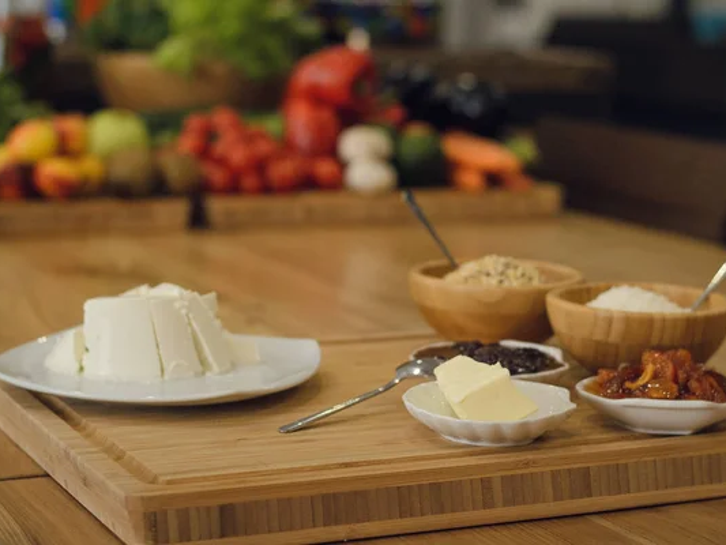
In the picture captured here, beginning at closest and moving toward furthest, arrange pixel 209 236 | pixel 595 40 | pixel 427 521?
pixel 427 521, pixel 209 236, pixel 595 40

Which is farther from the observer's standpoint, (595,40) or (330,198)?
(595,40)

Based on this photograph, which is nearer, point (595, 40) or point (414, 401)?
point (414, 401)

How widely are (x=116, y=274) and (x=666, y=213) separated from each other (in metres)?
1.57

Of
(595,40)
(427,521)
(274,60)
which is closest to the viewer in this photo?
(427,521)

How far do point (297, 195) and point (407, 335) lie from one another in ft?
5.84

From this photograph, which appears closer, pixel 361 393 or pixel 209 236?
pixel 361 393

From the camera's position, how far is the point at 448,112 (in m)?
4.62

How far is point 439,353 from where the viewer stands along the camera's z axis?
193 centimetres

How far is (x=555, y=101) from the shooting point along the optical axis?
6700mm

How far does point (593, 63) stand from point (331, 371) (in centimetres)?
487

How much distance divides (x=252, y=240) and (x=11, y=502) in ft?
6.89

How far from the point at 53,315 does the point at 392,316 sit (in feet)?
1.43

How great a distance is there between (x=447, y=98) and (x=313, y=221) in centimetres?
79

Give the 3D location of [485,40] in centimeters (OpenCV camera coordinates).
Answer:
(88, -167, 1451)

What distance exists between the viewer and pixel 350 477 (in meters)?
1.48

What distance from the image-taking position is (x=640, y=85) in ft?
33.4

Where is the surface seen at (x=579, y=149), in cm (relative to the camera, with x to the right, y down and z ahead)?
(52, -30, 485)

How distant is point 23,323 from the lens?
2.51m

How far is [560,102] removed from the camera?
673 centimetres

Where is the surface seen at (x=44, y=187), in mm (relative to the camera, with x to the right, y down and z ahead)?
(-598, -160, 3790)

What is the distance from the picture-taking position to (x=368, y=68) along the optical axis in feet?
14.5

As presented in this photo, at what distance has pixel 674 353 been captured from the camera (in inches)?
65.8
